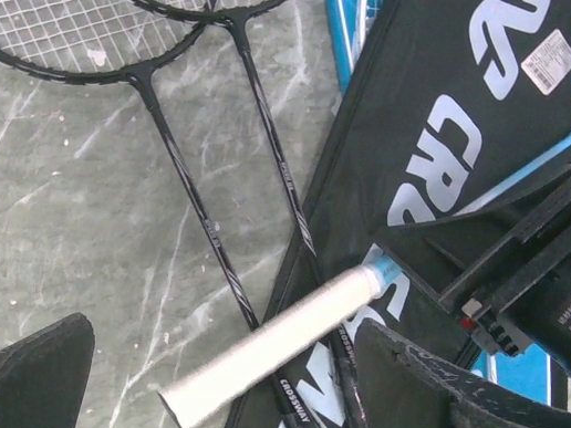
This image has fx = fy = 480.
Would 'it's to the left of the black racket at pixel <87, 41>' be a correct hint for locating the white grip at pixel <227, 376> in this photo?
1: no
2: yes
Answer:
1: no
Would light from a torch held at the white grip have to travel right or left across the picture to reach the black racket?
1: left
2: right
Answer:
1: left
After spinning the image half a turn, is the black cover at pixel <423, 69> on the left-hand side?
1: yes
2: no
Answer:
1: yes
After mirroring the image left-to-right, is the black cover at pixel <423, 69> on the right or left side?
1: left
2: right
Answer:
1: left
